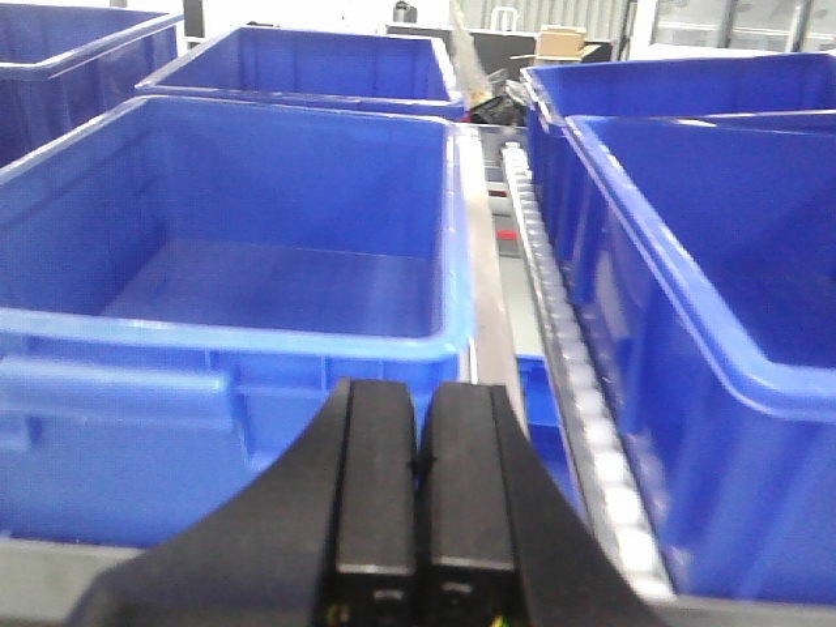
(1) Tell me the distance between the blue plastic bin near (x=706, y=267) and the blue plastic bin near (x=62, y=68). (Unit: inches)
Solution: 31.0 inches
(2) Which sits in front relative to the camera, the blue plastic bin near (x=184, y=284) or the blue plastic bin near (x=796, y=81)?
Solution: the blue plastic bin near (x=184, y=284)
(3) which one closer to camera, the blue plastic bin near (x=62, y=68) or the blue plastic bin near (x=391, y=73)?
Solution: the blue plastic bin near (x=62, y=68)
